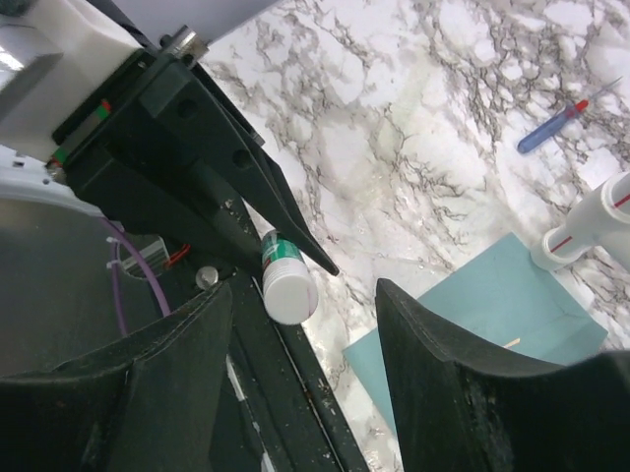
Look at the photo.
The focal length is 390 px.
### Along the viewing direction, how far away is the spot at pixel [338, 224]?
45.1 centimetres or so.

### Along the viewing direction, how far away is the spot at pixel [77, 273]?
51.6 centimetres or so.

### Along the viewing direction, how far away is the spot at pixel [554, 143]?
41.8 centimetres or so.

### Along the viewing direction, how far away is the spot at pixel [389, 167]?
45.6 centimetres or so.

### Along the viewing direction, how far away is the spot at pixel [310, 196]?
47.0 centimetres or so.

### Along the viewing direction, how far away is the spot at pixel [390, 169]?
45.5 centimetres or so.

